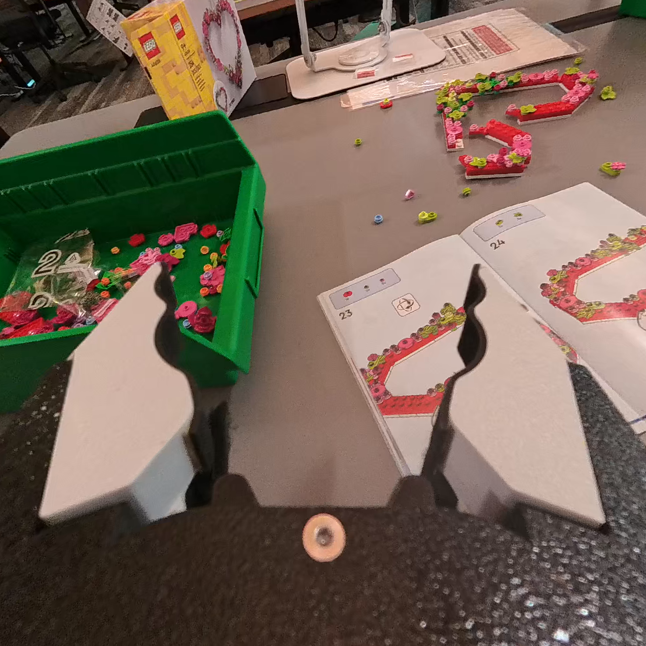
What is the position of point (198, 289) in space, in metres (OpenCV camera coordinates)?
(-0.110, -0.032, 0.307)

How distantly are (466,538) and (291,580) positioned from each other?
2.5 cm

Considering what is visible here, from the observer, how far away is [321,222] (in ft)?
1.080

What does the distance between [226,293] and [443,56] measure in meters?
0.488

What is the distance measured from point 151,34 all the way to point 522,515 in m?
0.496

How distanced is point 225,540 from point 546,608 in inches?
1.64

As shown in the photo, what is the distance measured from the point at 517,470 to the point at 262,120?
0.526m

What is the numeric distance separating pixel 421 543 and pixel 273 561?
0.021 m

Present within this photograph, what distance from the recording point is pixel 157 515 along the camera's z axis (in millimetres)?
68

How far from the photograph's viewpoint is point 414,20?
161.8 cm

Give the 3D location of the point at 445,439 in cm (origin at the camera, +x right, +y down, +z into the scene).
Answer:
(2.4, 2.3, 7.4)

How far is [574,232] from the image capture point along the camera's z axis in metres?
0.263

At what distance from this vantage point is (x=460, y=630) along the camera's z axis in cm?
4.6

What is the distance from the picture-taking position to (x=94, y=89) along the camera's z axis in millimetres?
3186

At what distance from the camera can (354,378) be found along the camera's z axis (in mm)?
238

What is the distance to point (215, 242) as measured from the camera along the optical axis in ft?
1.112

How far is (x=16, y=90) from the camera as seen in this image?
3.621 meters

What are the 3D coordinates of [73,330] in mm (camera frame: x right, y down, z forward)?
(-119, 2, 167)
